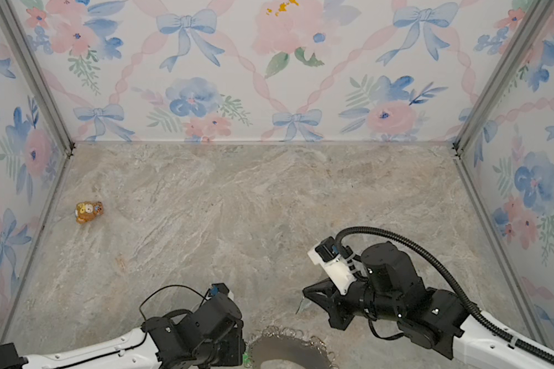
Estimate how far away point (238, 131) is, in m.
1.237
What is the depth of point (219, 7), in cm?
95.1
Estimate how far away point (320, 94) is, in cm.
114.2
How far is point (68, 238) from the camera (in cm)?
103.3
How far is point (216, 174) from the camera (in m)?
1.168
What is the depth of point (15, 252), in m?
0.998
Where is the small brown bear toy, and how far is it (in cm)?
(84, 211), 103.6 cm
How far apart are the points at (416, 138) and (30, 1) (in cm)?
109.9
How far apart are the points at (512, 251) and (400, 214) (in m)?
0.300
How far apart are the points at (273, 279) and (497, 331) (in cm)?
50.3
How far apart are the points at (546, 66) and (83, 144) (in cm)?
121.9
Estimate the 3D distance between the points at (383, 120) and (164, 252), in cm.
73.1
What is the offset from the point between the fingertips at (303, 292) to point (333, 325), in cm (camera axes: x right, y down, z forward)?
3.7, 3.5, -8.3
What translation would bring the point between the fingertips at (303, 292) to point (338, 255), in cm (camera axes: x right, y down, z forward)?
4.2, -8.7, -10.0
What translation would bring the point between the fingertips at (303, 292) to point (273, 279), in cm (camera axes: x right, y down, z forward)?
-4.4, 1.5, 17.9
